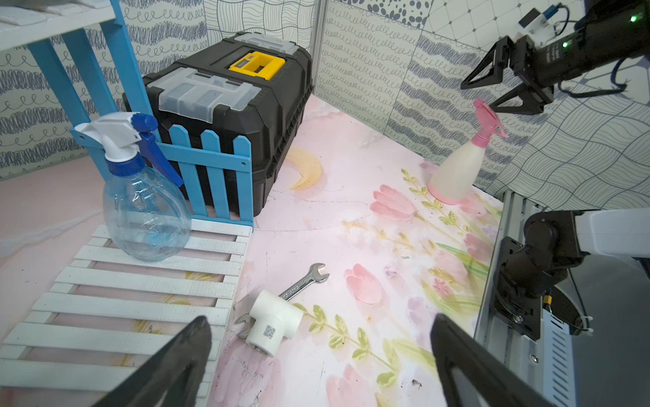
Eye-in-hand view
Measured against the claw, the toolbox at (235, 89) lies left.
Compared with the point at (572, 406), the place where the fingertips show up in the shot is higher.
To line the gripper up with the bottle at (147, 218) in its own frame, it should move 0.203 m left and 0.053 m down.
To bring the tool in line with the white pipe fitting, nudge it left.
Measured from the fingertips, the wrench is 0.268 m away.
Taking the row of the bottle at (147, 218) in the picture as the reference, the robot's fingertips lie below it.
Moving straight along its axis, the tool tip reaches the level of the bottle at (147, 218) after 0.167 m.
